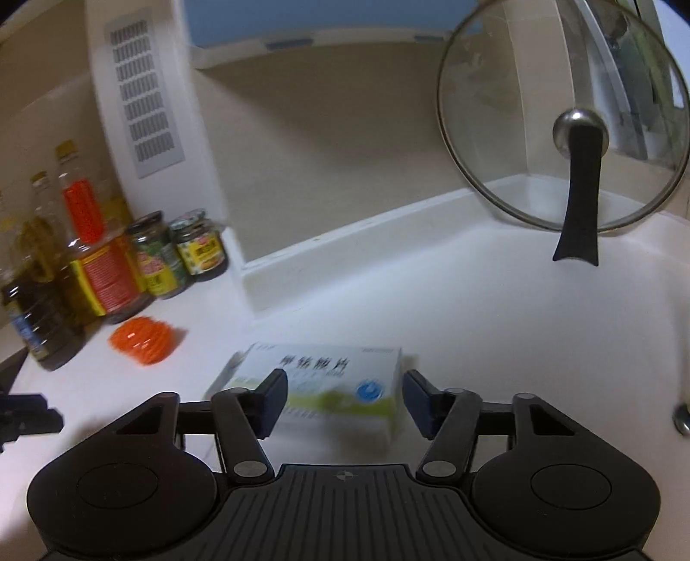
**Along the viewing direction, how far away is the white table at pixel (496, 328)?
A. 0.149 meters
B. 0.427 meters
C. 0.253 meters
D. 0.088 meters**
C

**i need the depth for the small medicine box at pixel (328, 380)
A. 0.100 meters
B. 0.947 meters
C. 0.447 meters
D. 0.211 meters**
D

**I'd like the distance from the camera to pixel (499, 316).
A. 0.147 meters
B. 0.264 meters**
B

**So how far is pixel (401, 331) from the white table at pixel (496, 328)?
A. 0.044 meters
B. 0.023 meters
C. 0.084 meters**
C

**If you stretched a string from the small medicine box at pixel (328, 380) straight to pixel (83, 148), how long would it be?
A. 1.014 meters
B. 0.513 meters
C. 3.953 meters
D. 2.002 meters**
B

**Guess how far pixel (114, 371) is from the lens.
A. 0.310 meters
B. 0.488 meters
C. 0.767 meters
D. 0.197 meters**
A

